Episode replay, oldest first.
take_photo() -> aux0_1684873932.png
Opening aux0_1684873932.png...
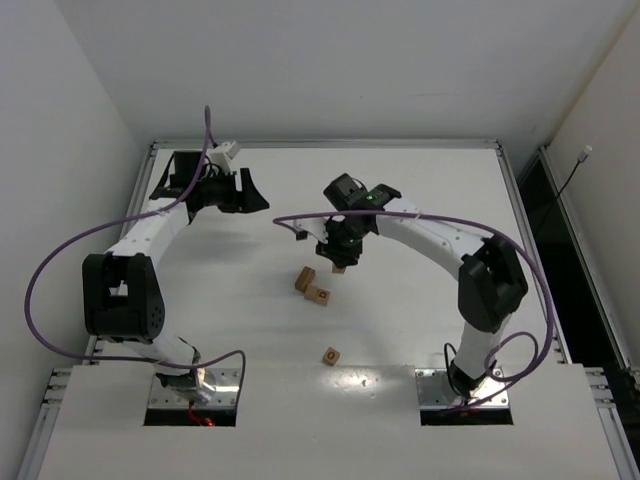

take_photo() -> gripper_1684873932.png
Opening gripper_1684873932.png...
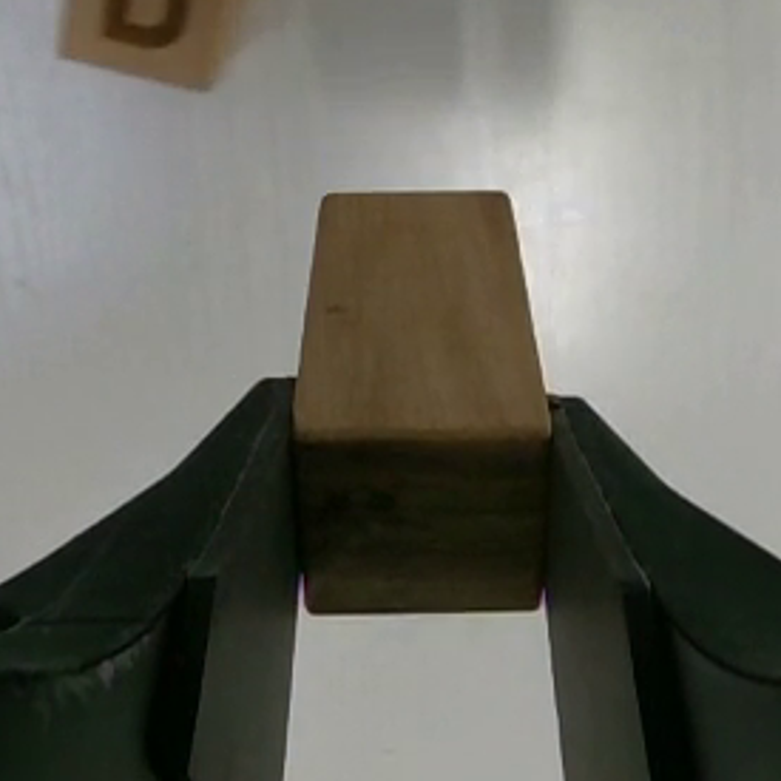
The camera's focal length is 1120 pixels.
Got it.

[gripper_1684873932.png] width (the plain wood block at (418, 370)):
0.029 m
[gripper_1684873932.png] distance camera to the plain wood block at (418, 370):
0.134 m
